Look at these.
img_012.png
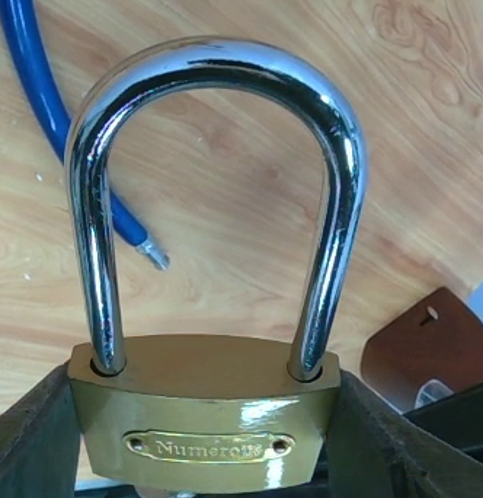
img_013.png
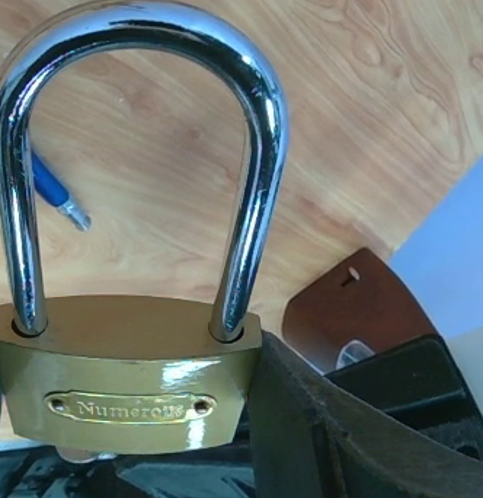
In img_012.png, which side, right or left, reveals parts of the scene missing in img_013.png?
left
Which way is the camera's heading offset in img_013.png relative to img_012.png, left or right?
right
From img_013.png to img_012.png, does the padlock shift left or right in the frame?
right
